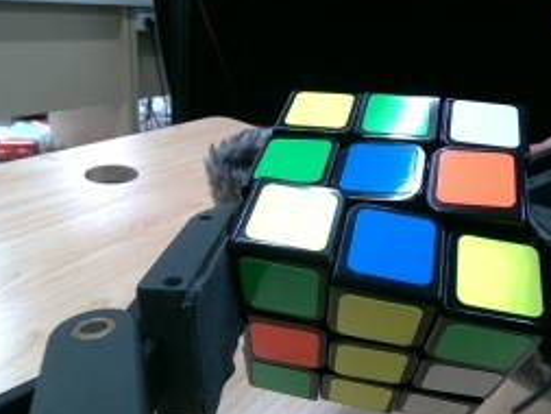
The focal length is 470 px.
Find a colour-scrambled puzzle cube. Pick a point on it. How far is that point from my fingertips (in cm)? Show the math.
Where the fingertips would meet: at (373, 262), depth ≈ 11.4 cm
Colour-scrambled puzzle cube: at (386, 260), depth ≈ 8.5 cm
Ahead = object depth − fingertip depth = 8.5 − 11.4 = -2.9 cm
Right of the fingertips ≈ 0.0 cm
Down from the fingertips ≈ -0.2 cm
Straight-line distance = √(ahead² + right² + down²) = √((-2.9)² + 0.0² + (-0.2)²) = 2.9 cm
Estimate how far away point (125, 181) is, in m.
0.455
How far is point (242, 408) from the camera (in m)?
0.242
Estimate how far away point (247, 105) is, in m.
1.474
